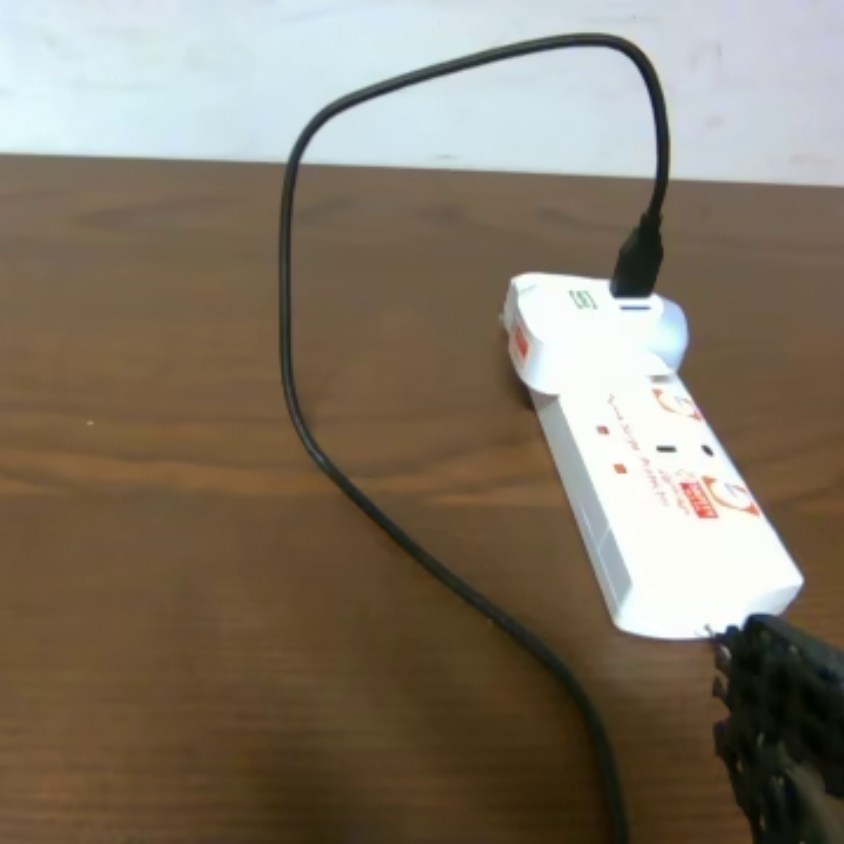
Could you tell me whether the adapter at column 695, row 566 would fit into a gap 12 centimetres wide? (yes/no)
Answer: Yes.
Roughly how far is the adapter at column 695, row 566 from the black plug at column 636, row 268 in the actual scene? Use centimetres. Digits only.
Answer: 12.8
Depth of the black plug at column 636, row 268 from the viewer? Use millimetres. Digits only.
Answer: 307
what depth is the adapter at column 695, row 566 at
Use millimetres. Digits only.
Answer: 238
